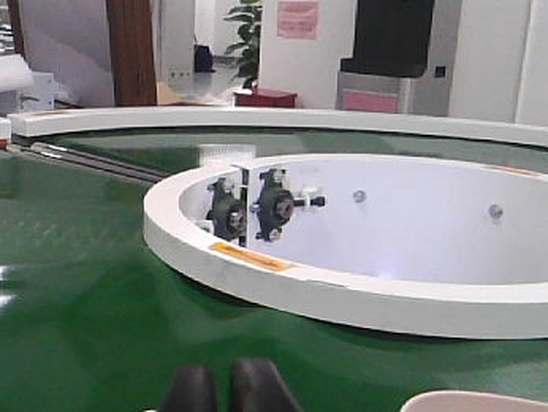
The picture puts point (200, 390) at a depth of 11 centimetres.
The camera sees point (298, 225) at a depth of 116 centimetres.
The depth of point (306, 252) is 117 centimetres.
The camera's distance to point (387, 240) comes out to 120 centimetres.
